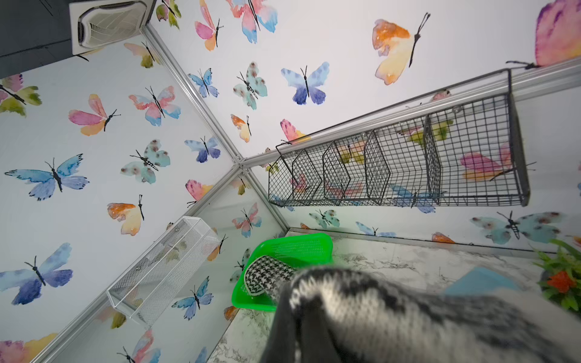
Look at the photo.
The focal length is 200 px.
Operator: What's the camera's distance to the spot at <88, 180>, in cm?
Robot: About 59.3 cm
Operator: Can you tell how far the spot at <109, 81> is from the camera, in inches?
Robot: About 25.0 in
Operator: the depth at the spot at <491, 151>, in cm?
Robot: About 41.4 cm
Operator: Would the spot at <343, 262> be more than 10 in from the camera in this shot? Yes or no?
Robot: Yes
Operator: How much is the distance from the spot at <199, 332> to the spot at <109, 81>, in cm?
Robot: About 85.8 cm
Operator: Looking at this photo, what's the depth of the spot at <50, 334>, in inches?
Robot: About 20.2 in
